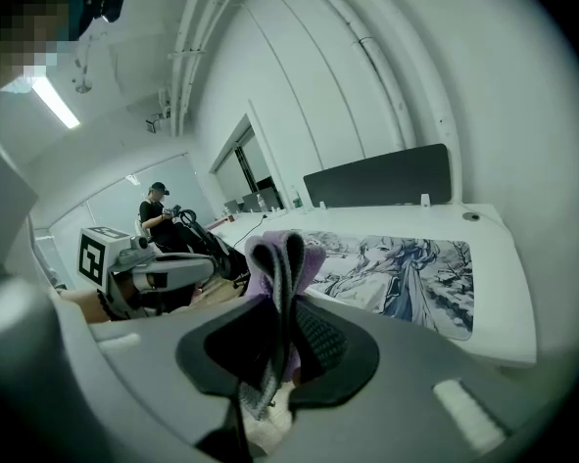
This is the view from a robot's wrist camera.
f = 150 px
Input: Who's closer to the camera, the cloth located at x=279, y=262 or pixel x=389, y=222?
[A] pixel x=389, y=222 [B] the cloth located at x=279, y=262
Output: B
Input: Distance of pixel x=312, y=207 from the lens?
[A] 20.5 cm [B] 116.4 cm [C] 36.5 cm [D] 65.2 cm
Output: B
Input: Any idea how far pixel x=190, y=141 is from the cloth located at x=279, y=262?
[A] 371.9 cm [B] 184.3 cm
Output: A
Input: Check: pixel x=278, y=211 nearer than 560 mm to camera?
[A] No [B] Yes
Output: A
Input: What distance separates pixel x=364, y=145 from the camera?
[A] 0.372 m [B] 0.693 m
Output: B
